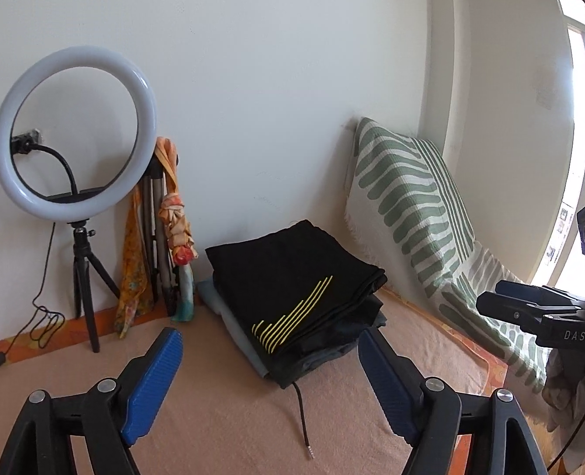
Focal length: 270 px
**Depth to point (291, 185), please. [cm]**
approximately 59.6 cm

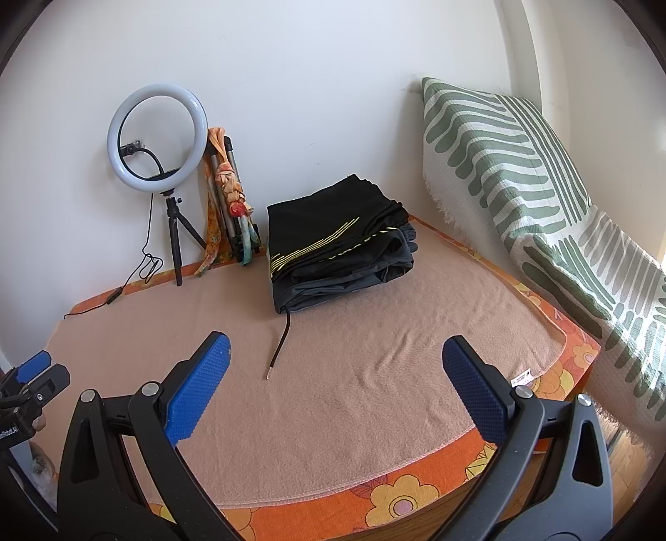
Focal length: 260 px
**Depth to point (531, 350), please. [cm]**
approximately 27.5 cm

